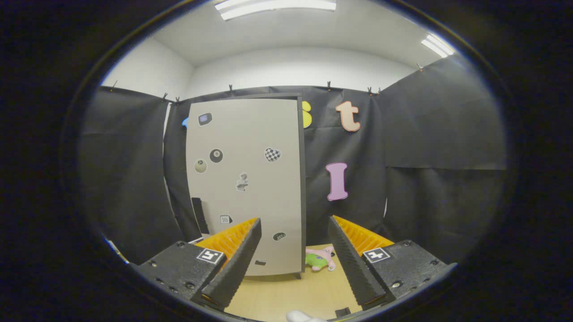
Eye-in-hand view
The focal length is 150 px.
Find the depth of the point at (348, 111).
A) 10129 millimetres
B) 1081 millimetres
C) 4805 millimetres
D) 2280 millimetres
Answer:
B
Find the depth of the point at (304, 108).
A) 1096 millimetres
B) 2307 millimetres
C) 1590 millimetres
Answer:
A
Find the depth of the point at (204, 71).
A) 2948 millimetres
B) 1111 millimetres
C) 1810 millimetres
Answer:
B
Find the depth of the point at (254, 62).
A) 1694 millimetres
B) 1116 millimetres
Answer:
B
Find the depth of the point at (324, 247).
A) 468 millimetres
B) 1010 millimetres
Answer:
B
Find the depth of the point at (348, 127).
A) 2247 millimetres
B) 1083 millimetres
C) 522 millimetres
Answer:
B
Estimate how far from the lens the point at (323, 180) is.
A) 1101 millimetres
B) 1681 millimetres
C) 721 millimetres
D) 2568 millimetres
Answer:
A
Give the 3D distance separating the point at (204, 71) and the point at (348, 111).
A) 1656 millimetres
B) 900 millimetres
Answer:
A
